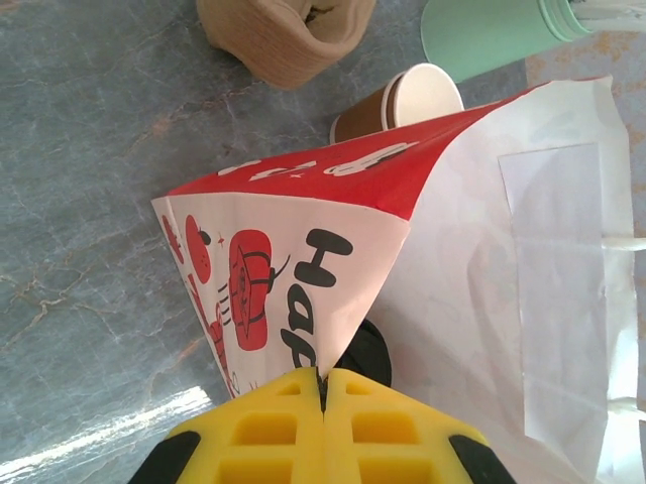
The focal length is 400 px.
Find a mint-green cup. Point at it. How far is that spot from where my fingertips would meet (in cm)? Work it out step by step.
Where the fingertips would meet: at (323, 389), depth ≈ 9.4 cm
Mint-green cup: at (485, 30), depth ≈ 41.4 cm
Forward = object depth - fingertip depth = 41.4 - 9.4 = 32.0 cm
Right of the fingertips ≈ 17.4 cm
Down from the fingertips ≈ -25.8 cm
Distance = sqrt(forward^2 + right^2 + down^2) = sqrt(32.0^2 + 17.4^2 + (-25.8)^2) = 44.6 cm
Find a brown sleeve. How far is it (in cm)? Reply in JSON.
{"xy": [358, 113], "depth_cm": 34.8}
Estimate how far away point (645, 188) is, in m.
0.563
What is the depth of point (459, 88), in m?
0.515
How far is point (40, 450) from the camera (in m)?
0.269
